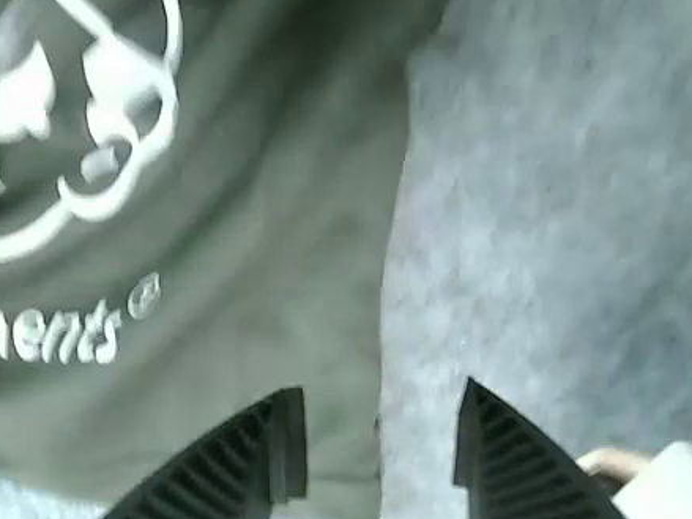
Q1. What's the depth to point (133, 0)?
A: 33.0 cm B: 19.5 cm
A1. B

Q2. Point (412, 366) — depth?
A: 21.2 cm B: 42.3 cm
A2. A

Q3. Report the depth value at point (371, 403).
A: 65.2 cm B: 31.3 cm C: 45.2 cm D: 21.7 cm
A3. D

